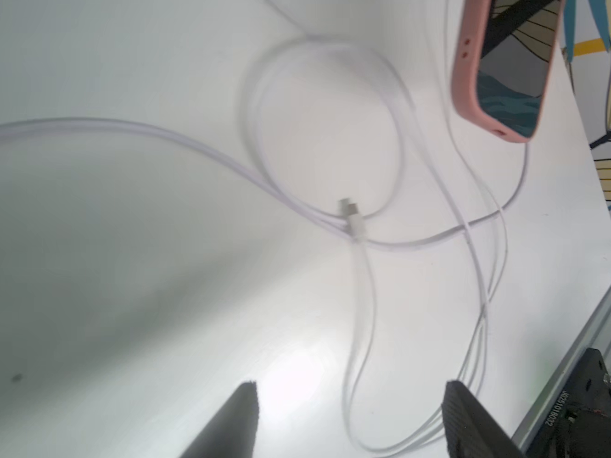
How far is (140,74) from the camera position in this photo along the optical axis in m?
0.169

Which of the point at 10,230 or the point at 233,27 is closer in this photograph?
the point at 10,230

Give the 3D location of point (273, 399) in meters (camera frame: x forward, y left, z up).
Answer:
(0.180, 0.016, -0.089)

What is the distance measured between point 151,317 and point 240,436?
96mm

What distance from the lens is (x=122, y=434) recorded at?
154 mm

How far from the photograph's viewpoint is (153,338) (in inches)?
6.36

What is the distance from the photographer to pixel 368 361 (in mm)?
205

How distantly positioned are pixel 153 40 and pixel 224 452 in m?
0.181

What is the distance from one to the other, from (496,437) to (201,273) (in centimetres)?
14.5

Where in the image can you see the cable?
[77, 122]

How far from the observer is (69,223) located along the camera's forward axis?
0.503ft

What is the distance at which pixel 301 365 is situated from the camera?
187 millimetres

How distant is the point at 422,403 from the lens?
21.9 centimetres

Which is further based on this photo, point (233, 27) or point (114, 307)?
point (233, 27)

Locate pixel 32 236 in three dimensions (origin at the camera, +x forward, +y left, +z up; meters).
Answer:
(0.149, 0.114, -0.002)

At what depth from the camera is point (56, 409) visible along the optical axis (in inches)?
5.79

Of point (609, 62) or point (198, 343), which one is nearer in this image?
point (198, 343)

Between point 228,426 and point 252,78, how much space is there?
0.172 metres
